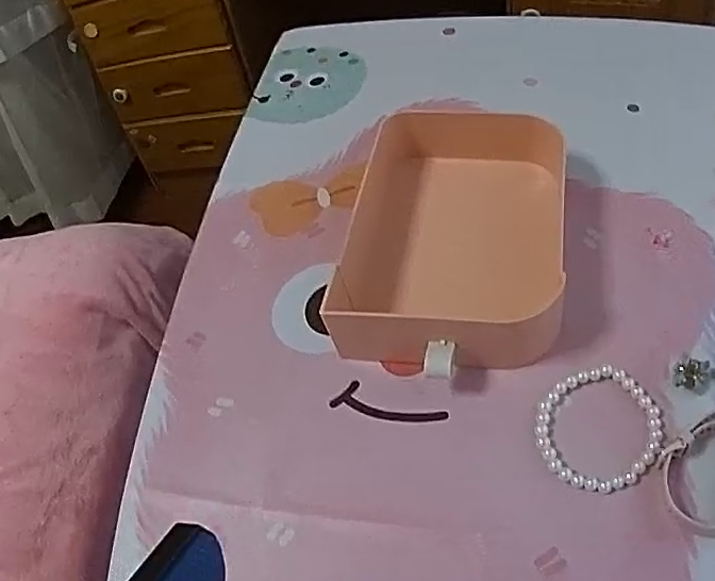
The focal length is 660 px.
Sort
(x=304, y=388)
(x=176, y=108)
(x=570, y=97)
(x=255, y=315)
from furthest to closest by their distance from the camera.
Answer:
(x=176, y=108) → (x=570, y=97) → (x=255, y=315) → (x=304, y=388)

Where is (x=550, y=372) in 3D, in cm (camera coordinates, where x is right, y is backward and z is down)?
(11.1, -36.5, 4.7)

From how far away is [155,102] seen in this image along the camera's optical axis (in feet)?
4.270

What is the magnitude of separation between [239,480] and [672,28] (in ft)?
1.808

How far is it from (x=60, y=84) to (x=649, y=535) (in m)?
1.376

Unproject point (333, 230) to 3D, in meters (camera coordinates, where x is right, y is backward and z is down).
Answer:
(-0.017, -0.464, -0.042)

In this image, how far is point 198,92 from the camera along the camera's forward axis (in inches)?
49.91

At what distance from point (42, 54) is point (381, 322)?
119.6cm

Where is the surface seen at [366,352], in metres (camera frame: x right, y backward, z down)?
(0.005, -0.386, 0.036)

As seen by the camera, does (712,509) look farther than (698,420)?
No

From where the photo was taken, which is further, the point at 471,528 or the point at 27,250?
the point at 27,250

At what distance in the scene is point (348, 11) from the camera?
113.9 cm

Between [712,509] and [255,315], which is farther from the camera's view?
[255,315]

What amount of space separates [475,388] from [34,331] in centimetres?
50.4

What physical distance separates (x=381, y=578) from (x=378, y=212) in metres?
0.234

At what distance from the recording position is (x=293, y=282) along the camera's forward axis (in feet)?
1.456

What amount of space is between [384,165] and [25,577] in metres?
0.482

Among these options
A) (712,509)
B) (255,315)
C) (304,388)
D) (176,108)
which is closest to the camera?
(712,509)

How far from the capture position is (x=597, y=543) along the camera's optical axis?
11.86 inches

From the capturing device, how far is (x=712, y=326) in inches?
14.10

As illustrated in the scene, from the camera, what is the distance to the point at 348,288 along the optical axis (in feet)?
1.304

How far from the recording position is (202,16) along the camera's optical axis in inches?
43.91

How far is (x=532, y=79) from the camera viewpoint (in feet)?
1.730
